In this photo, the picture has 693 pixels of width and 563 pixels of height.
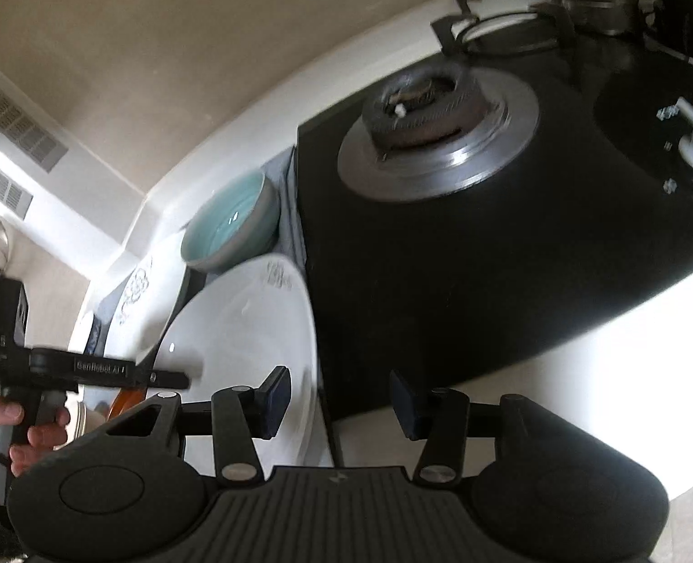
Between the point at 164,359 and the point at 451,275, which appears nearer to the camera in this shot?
the point at 451,275

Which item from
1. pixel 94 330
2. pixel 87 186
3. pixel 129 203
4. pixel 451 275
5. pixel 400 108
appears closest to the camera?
pixel 451 275

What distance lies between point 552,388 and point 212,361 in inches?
10.19

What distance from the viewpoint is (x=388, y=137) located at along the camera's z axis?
0.275 m

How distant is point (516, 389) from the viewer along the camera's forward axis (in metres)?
0.155

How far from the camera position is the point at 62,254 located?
493mm

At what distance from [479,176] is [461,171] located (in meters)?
0.016

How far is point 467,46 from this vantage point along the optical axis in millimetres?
345

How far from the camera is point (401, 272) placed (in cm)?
23.1

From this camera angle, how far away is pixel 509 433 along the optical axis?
2.64 inches

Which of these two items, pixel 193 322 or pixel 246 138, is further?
pixel 246 138

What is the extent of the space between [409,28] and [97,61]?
517mm

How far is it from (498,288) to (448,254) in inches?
1.73

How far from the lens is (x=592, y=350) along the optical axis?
0.140m

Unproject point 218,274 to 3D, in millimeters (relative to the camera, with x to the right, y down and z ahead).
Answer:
(-126, -7, 320)

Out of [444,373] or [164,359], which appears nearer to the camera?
[444,373]

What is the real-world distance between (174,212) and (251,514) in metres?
0.638

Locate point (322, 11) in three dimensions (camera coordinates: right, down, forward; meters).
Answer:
(-0.033, -0.411, 0.393)

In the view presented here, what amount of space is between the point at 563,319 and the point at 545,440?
0.122 m

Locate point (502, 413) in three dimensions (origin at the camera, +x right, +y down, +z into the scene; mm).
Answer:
(41, 35, 78)

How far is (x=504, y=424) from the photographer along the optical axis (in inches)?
2.86

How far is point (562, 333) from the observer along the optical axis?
0.504ft

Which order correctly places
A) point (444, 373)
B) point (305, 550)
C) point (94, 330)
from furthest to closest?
point (94, 330)
point (444, 373)
point (305, 550)
